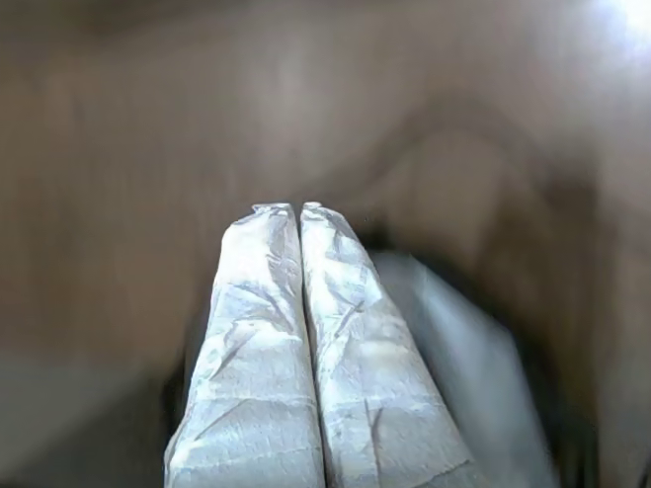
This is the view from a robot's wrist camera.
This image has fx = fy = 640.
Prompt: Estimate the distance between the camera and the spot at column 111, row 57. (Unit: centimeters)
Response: Looks like 107.5cm.

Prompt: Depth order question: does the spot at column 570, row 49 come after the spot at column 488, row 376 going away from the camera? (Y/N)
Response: Y

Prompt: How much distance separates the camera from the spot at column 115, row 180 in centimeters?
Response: The spot at column 115, row 180 sits about 113.5cm away.

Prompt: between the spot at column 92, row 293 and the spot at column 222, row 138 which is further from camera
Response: The spot at column 92, row 293, by depth.

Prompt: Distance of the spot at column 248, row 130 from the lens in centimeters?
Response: 100.6cm or so.

